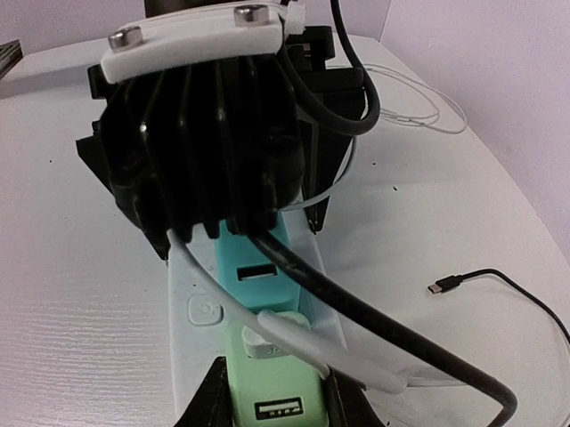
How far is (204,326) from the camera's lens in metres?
0.127

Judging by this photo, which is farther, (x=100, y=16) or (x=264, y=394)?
(x=100, y=16)

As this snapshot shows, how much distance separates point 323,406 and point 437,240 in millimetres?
186

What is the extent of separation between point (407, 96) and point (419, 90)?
44mm

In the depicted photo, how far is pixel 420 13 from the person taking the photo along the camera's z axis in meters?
0.419

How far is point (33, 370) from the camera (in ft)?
0.390

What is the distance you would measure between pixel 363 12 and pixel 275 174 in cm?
63.0

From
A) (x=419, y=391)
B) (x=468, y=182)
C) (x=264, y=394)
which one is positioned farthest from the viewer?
(x=468, y=182)

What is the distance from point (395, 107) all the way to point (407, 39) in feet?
0.826

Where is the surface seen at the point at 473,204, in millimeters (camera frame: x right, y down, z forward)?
(182, -9, 247)

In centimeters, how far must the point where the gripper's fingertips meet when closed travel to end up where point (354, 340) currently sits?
8.2

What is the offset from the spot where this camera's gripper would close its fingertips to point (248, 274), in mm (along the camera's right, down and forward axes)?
(-9, -33, 3)

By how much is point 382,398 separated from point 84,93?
0.415 m

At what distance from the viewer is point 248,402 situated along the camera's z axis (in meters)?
0.069

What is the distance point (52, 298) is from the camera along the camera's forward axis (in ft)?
0.490

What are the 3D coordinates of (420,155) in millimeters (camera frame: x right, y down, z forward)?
(144, -60, 284)

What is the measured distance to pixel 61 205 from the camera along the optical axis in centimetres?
19.5

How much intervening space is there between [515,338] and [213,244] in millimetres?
219

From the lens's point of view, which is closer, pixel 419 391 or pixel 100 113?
pixel 419 391

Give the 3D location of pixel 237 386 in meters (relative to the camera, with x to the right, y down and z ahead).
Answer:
(-0.011, 0.046, 0.072)

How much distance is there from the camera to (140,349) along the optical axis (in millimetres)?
142

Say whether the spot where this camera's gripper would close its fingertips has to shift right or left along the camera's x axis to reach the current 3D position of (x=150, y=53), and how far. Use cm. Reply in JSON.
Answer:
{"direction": "left", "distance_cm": 2.3}

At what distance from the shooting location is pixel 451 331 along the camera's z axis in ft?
0.546

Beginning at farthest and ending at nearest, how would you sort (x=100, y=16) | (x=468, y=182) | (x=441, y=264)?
1. (x=100, y=16)
2. (x=468, y=182)
3. (x=441, y=264)

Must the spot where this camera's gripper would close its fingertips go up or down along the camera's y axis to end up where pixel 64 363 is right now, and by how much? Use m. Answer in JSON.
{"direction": "down", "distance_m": 0.031}

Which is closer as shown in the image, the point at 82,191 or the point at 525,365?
the point at 525,365

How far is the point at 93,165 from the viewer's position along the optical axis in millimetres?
112
